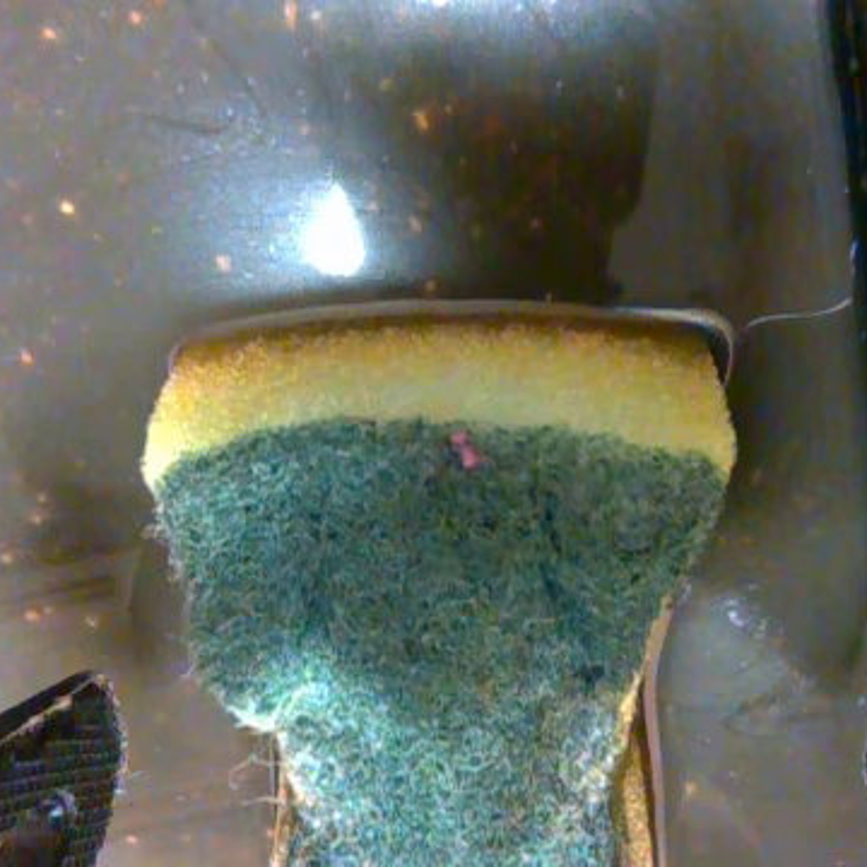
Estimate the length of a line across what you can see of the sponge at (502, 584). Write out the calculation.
True size ~ 5.0 cm
Opposite edges: (181, 584), (680, 584)
Size in the image = 680 - 181 = 499 px
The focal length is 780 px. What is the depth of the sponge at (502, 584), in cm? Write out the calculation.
Depth = focal length * true size / size in the image = 780 * 5.0 / 499 = 7.8 cm
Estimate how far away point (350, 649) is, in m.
0.078
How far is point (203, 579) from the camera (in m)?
0.079
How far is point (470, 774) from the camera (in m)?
0.084
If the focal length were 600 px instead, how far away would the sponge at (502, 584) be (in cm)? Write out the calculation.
Depth = focal length * true size / size in the image = 600 * 5.0 / 499 = 6.0 cm
